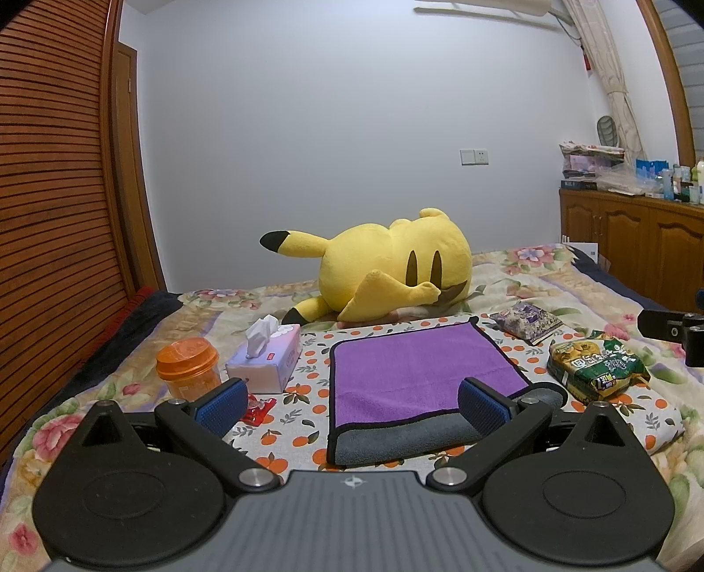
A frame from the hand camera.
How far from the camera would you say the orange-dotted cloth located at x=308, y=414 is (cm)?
44.4 cm

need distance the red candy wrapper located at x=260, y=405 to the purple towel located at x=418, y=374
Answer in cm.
24.7 cm

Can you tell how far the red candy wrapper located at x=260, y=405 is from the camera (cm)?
45.3 cm

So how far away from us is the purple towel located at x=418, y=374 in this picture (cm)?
50.1 cm

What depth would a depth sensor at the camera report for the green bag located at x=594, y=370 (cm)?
36.1 cm

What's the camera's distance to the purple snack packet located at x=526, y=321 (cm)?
56.4 cm

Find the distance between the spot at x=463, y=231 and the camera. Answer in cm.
182.5 cm

